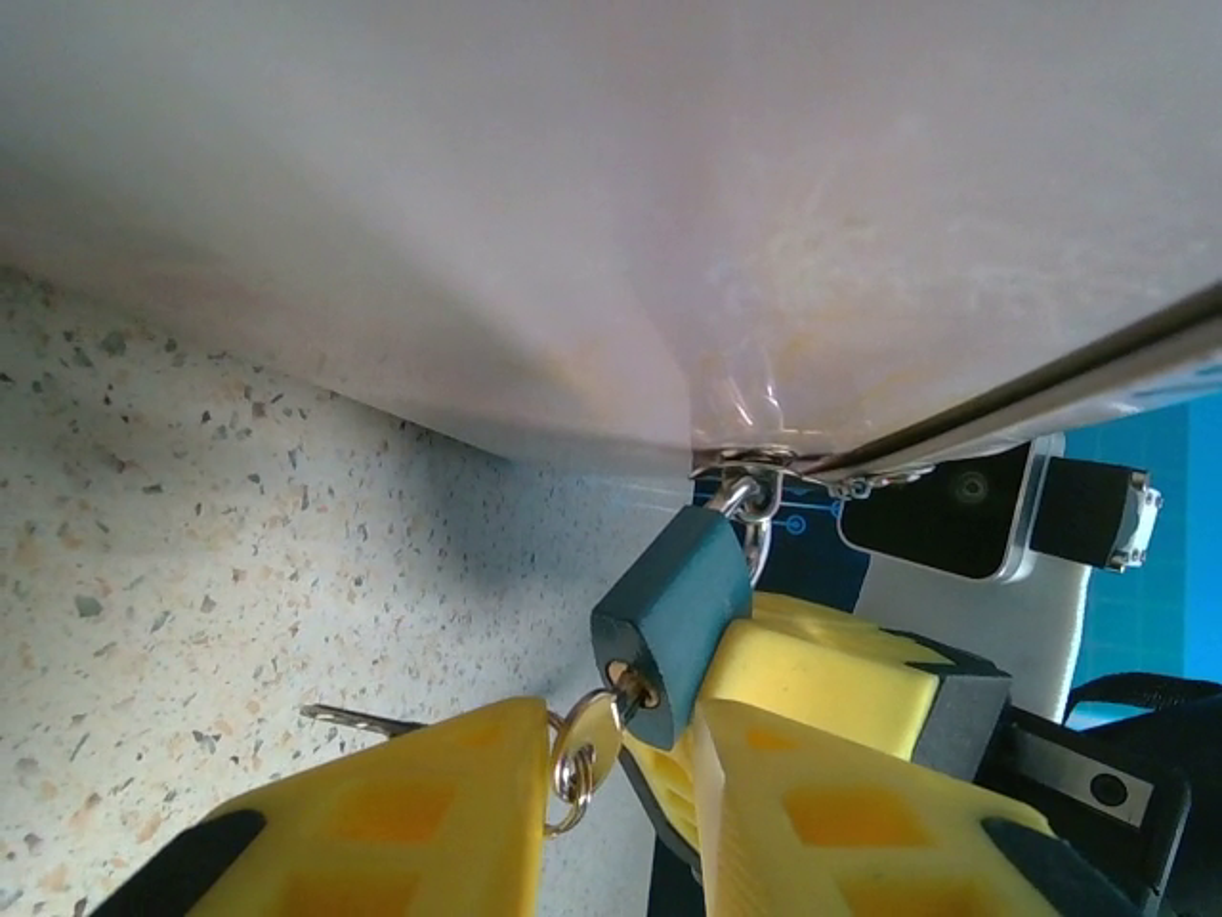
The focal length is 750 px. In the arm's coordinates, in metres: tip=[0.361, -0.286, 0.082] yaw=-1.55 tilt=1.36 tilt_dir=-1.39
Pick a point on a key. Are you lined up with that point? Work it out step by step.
Key: pixel (625, 692)
Spot straight below the gripper: (153, 657)
Error right in the image ~ 0.005 m
Error up in the image ~ 0.002 m
Image right, in the arm's axes = (cos(yaw), sin(yaw)) = (cos(-1.55), sin(-1.55)) = (0.021, -1.000)
Image up, in the arm's axes = (-sin(yaw), cos(yaw)) = (1.000, 0.021)
Move = error right * image right + error up * image up = 0.005 * (0.021, -1.000) + 0.002 * (1.000, 0.021) = (0.002, -0.005) m
Goal = tip + move = (0.361, -0.286) + (0.002, -0.005) = (0.363, -0.291) m
Distance to move = sqrt(0.002**2 + (-0.005)**2) = 0.005 m
Lined up (within 0.02 m)? 0.005 < 0.02, so yes
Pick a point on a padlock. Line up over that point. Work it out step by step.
Padlock: pixel (669, 602)
Spot straight below the gripper: (153, 657)
Error right in the image ~ 0.008 m
Error up in the image ~ 0.014 m
Image right, in the arm's axes = (cos(yaw), sin(yaw)) = (cos(-1.55), sin(-1.55)) = (0.021, -1.000)
Image up, in the arm's axes = (-sin(yaw), cos(yaw)) = (1.000, 0.021)
Move = error right * image right + error up * image up = 0.008 * (0.021, -1.000) + 0.014 * (1.000, 0.021) = (0.014, -0.008) m
Goal = tip + move = (0.361, -0.286) + (0.014, -0.008) = (0.375, -0.294) m
Distance to move = sqrt(0.014**2 + (-0.008)**2) = 0.016 m
Lined up before the move (within 0.02 m)? 0.016 < 0.02, so yes
